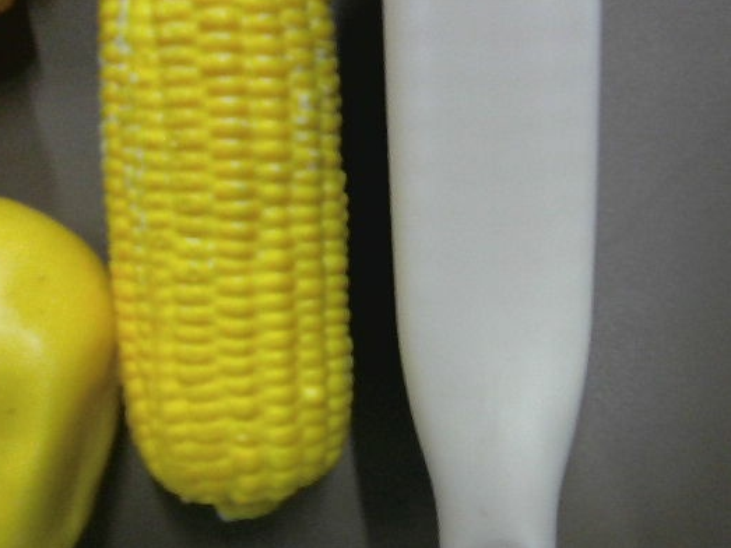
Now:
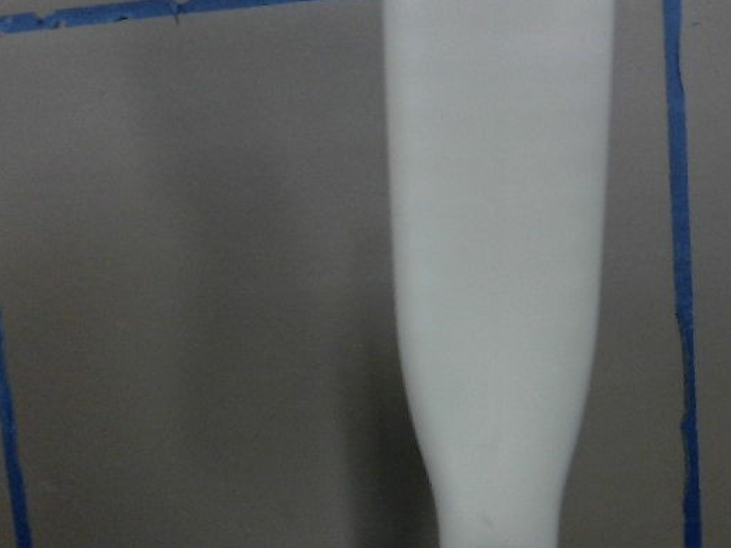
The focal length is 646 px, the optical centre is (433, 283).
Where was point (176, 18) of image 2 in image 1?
out of view
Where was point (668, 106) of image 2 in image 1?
out of view
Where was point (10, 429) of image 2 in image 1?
out of view
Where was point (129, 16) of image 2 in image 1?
out of view
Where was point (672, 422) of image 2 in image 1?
out of view
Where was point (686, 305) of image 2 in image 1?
out of view
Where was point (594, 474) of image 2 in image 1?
out of view
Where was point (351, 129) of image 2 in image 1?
out of view
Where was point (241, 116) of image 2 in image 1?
out of view
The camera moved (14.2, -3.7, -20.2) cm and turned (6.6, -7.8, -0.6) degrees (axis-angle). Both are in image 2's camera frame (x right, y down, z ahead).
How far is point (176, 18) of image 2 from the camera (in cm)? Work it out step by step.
Match in image 1: out of view, so can't triangulate
Depth ≈ 35.7 cm
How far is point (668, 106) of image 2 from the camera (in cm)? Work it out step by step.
Match in image 1: out of view, so can't triangulate
Depth ≈ 35.2 cm
